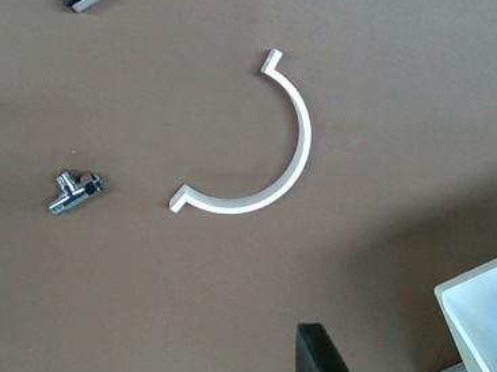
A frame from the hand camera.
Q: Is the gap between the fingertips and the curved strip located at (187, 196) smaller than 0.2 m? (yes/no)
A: No
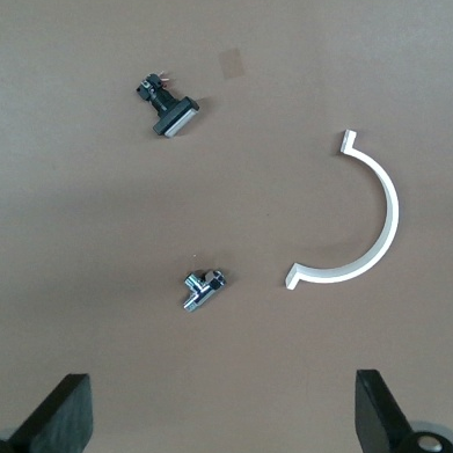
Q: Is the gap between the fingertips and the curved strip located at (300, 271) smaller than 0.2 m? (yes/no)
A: No
